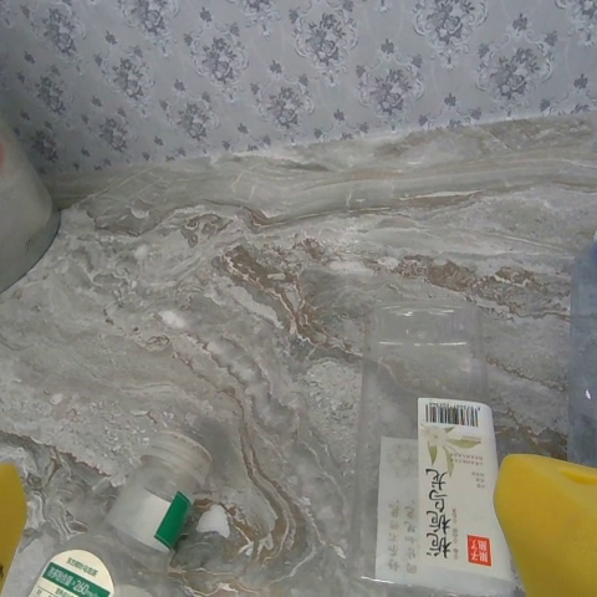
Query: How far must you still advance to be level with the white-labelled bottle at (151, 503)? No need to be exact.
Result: 12 centimeters.
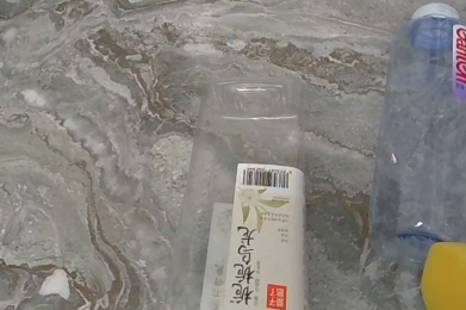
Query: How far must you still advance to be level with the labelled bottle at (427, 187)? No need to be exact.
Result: 12 centimeters.
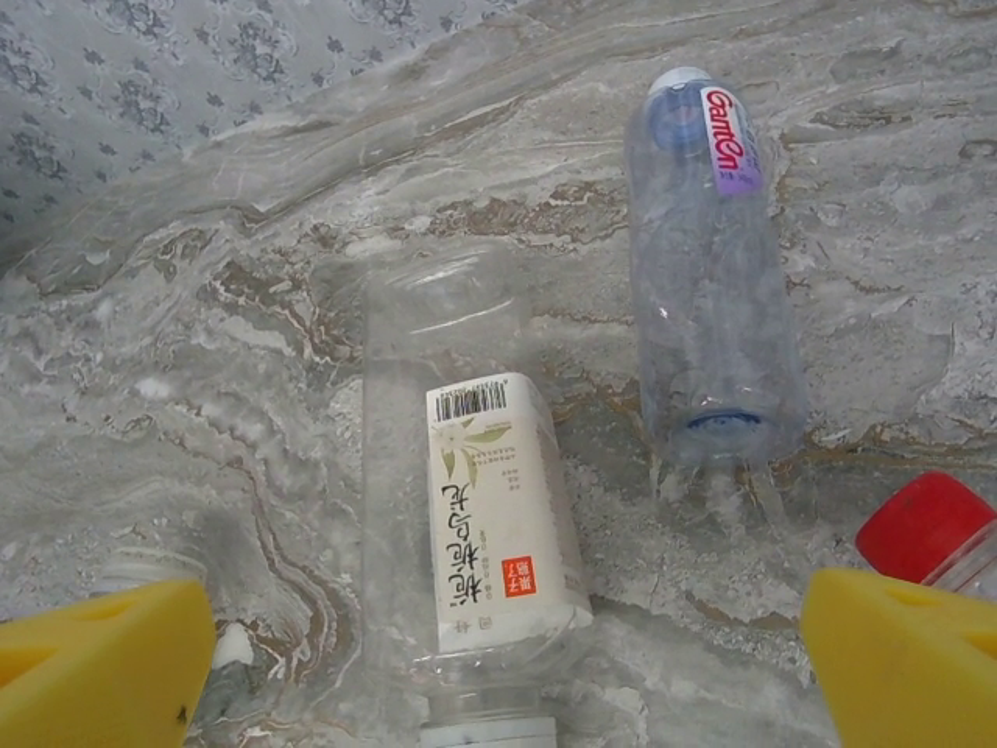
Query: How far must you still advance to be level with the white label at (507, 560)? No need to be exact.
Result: 7 centimeters.
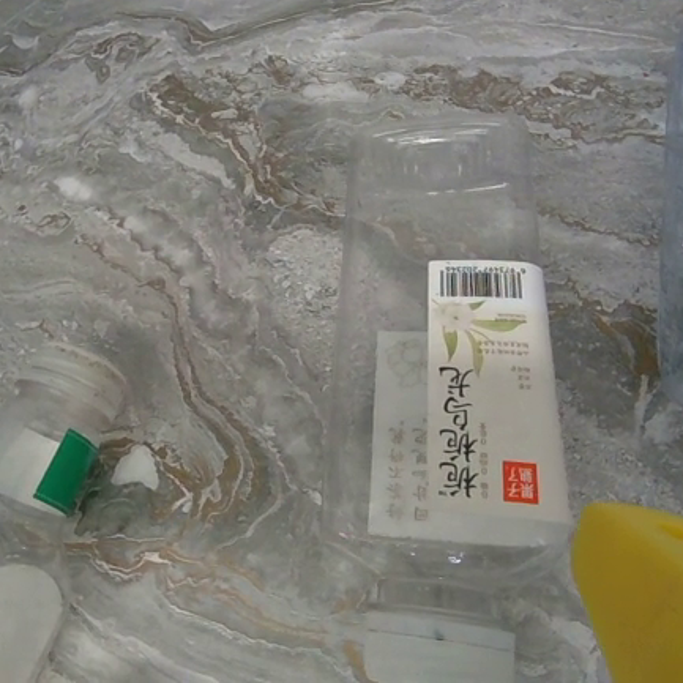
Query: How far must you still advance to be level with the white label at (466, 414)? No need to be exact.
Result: 8 centimeters.
